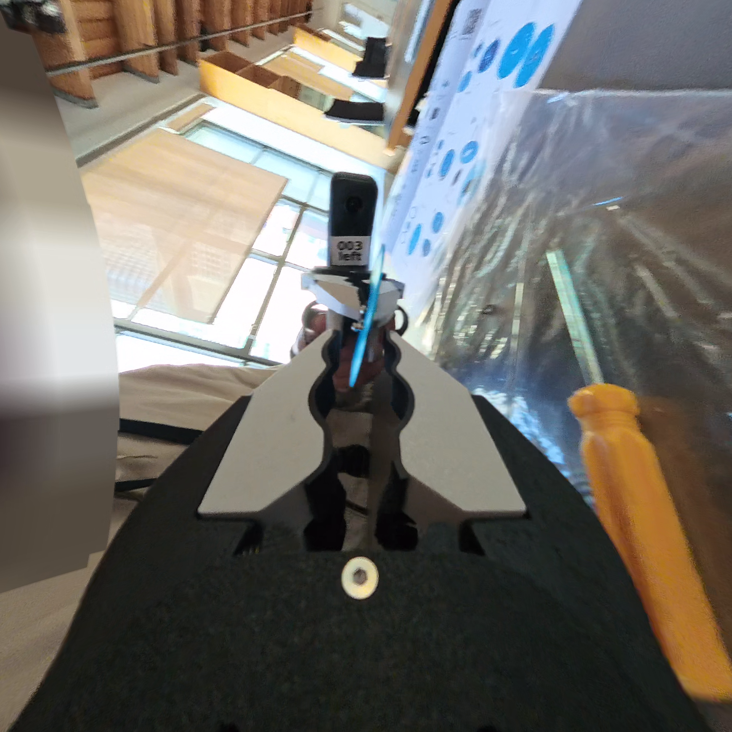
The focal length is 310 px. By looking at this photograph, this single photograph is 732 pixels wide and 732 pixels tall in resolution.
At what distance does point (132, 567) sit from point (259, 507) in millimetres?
22

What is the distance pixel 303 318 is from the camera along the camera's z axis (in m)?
0.252

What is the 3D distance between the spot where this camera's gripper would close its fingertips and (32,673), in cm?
27.1

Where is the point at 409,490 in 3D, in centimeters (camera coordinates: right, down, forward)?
(1.0, 2.8, 7.0)

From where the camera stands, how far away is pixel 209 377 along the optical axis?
1.324ft

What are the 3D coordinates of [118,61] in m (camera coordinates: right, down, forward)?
(-2.680, -3.295, 3.329)

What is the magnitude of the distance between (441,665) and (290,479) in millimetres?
42

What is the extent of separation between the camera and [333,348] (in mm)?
122

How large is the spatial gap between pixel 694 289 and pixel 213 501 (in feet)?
0.456

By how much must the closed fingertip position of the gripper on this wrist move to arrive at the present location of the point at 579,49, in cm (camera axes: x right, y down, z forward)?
(11.6, -15.6, 1.4)

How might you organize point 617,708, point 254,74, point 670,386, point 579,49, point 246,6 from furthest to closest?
point 246,6 > point 254,74 > point 579,49 > point 670,386 > point 617,708

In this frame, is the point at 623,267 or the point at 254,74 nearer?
the point at 623,267

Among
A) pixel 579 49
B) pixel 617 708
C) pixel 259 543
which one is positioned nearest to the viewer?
pixel 617 708

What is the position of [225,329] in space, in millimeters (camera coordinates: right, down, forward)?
(-1025, -269, 2247)

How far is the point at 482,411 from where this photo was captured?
0.089 metres

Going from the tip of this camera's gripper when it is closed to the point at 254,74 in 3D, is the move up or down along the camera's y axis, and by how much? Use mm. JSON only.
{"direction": "up", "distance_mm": 4082}

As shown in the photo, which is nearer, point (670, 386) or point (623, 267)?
point (670, 386)

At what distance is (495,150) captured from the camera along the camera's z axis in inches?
9.09

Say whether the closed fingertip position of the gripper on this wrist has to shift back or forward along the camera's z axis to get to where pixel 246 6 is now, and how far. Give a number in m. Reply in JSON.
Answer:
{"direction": "forward", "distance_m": 4.739}

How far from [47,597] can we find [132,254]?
2.589 metres

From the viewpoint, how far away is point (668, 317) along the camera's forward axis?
0.093 metres

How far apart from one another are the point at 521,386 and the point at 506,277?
0.069 metres

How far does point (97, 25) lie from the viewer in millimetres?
2959

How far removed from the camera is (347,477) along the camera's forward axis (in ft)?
1.074

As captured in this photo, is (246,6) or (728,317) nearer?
(728,317)

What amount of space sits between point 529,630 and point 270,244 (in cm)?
340.1

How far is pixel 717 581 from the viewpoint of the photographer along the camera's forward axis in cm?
7.0
